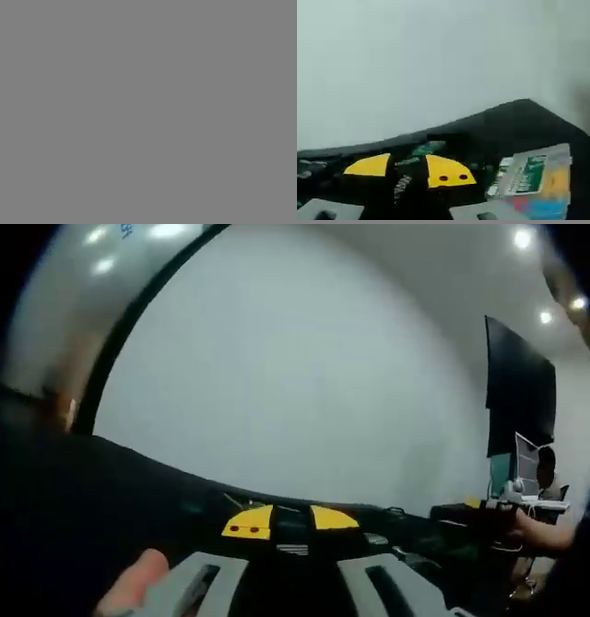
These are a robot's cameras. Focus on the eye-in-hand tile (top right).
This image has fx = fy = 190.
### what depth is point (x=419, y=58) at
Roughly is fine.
61 centimeters

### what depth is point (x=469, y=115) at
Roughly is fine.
63 centimeters

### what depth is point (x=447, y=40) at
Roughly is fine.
58 centimeters

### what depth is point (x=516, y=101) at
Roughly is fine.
57 centimeters

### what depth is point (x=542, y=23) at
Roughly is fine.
52 centimeters

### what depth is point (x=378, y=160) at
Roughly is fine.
10 centimeters

